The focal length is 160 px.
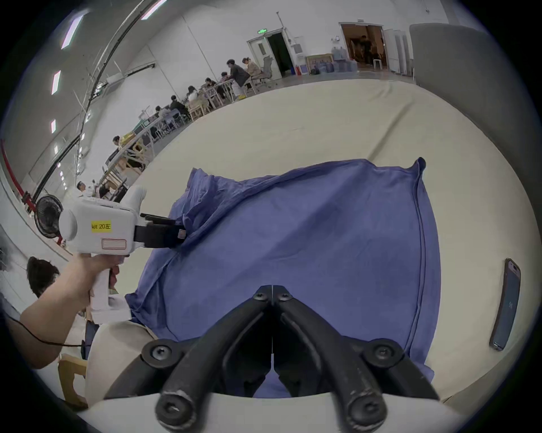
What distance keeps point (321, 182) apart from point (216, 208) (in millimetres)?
210

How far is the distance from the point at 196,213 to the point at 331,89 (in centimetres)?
91.5

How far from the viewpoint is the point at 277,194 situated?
0.295 metres

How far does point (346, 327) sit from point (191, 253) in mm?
277

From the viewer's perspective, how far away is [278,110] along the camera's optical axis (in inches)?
24.02

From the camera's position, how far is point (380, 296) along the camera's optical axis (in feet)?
0.484

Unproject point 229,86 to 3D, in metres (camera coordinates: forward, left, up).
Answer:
(3.616, 1.217, 3.826)

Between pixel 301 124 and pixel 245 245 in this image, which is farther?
pixel 301 124

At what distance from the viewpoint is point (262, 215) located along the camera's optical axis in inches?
10.91

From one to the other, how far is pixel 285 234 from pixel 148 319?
31.2 centimetres

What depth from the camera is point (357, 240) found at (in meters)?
0.198

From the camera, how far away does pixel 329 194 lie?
25.5cm

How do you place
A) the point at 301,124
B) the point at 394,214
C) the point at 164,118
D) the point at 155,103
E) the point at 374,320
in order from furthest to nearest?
1. the point at 155,103
2. the point at 164,118
3. the point at 301,124
4. the point at 394,214
5. the point at 374,320

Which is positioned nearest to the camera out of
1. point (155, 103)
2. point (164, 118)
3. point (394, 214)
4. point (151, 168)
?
point (394, 214)

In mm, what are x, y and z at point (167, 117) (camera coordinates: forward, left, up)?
(4502, 3913, 3760)

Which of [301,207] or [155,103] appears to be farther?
[155,103]

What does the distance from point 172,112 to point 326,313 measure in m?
6.572

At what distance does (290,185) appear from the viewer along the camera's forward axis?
0.982ft

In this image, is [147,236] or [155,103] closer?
[147,236]

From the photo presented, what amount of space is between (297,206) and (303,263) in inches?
3.81

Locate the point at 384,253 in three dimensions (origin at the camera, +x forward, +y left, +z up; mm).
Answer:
(174, -150, -48)

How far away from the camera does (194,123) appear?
49.22 inches

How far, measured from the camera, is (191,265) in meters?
0.259
